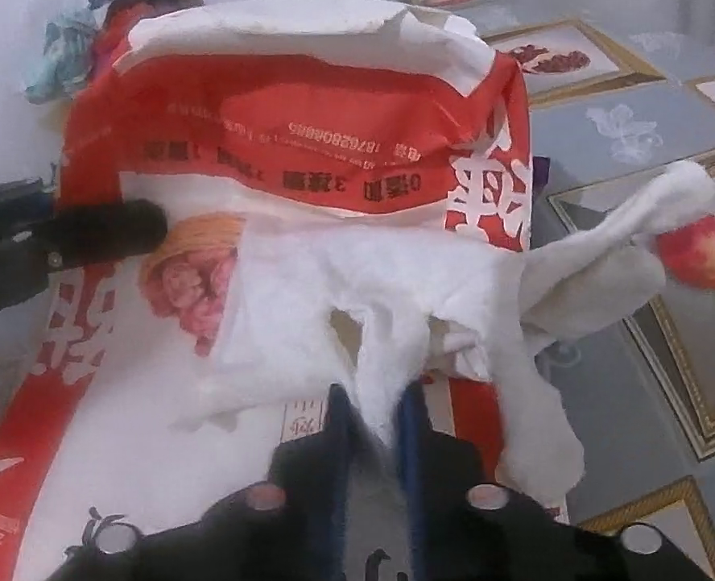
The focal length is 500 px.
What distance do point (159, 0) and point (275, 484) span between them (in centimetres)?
115.2

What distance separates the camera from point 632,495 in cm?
12.2

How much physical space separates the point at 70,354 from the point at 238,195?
0.076 m

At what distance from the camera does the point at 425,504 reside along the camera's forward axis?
0.077m

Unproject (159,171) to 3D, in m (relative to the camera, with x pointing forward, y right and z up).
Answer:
(0.154, -0.067, 0.040)

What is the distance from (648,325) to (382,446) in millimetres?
111

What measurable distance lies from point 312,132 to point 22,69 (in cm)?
127.2

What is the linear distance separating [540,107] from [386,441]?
9.11 inches

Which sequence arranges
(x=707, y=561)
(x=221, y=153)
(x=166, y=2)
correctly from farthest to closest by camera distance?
(x=166, y=2)
(x=221, y=153)
(x=707, y=561)

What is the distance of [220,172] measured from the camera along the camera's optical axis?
15.6 cm

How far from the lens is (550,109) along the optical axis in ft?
0.849

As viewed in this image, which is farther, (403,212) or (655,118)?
(655,118)

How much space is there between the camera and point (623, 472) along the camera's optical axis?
0.418 feet

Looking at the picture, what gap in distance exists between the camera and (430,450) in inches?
3.57

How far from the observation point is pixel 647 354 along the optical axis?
0.149 meters

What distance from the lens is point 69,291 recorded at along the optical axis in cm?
15.1

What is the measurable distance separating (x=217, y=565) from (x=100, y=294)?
0.118 m

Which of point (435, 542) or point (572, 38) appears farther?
point (572, 38)

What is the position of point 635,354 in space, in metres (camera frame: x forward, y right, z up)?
(0.151, 0.095, -0.022)

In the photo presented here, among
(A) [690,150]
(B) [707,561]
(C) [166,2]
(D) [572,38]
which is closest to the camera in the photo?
(B) [707,561]

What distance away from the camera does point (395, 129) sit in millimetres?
143

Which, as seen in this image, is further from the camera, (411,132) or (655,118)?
(655,118)

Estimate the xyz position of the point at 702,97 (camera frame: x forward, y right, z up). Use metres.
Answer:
(0.231, 0.208, 0.118)
